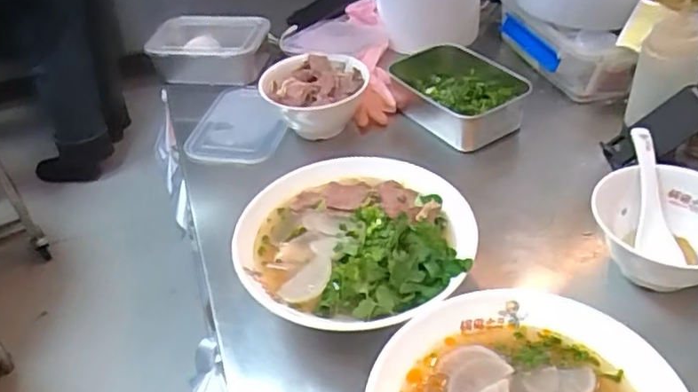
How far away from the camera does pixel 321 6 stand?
118.4 cm

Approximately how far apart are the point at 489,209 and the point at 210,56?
520mm

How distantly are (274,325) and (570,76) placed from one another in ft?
1.97

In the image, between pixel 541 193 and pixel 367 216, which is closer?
pixel 367 216

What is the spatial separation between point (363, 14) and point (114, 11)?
1811 millimetres

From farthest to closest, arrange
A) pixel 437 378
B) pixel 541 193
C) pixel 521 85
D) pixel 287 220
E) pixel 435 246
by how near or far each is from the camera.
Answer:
pixel 521 85, pixel 541 193, pixel 287 220, pixel 435 246, pixel 437 378

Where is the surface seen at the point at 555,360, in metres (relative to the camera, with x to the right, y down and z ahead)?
(0.165, 0.132, 0.507)

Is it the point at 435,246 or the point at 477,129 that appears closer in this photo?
the point at 435,246

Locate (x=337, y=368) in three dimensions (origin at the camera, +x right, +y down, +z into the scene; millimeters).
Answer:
(-10, 157, 576)

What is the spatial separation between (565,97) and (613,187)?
11.22 inches

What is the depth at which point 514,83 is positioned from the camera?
0.86 metres

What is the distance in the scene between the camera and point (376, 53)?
1.00 metres

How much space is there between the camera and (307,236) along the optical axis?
24.50 inches

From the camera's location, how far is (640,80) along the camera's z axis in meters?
0.78

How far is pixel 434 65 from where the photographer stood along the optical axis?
95.6 cm

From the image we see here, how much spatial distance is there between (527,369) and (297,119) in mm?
462

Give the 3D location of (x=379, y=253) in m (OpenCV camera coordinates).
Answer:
(0.028, 0.051, 0.568)

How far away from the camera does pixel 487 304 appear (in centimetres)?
53.7

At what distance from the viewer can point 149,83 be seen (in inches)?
96.31

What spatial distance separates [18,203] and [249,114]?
1160 mm

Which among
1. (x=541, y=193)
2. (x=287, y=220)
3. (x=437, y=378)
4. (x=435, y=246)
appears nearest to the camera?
(x=437, y=378)

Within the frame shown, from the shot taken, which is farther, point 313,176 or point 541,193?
point 541,193

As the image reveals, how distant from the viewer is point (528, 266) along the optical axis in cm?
66.9
